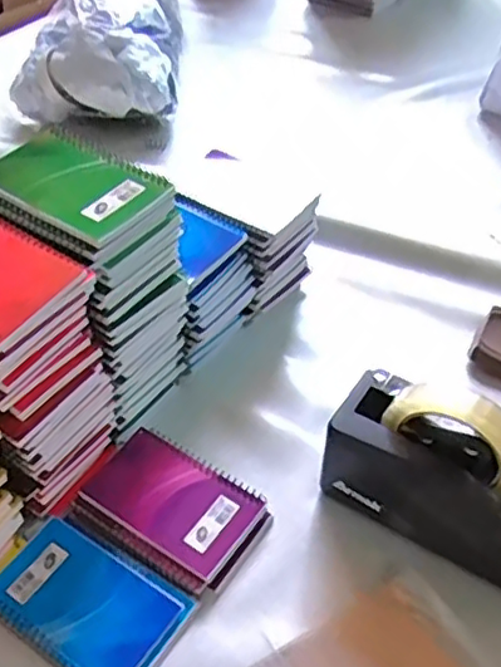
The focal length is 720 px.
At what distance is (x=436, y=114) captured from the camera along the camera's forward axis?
109.4cm

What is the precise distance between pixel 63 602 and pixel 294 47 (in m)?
1.106

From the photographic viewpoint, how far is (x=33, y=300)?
454mm

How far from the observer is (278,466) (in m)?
0.621

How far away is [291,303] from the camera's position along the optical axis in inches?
30.65

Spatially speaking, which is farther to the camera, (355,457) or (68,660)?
(355,457)

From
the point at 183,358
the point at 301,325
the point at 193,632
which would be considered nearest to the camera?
the point at 193,632

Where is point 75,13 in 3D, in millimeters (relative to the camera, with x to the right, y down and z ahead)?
(-244, -446, 1014)

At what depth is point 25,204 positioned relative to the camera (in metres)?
0.515

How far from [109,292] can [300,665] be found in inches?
11.60

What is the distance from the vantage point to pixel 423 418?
21.02 inches

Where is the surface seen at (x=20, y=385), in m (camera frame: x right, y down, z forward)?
(-0.157, 0.035, 0.484)

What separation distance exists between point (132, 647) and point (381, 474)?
8.63 inches

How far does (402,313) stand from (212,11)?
846 mm

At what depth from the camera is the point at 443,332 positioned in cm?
74.0

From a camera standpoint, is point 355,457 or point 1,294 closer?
point 1,294

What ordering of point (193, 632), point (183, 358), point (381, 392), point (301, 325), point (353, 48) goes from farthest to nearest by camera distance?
point (353, 48), point (301, 325), point (183, 358), point (381, 392), point (193, 632)

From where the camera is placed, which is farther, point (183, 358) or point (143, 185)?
point (183, 358)

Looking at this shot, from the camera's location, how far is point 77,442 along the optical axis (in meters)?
0.569

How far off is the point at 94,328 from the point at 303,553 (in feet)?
0.781

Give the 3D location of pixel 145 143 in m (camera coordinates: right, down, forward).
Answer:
(-0.144, -0.257, 0.985)

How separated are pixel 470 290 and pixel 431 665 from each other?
0.406m

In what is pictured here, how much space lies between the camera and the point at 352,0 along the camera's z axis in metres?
1.268
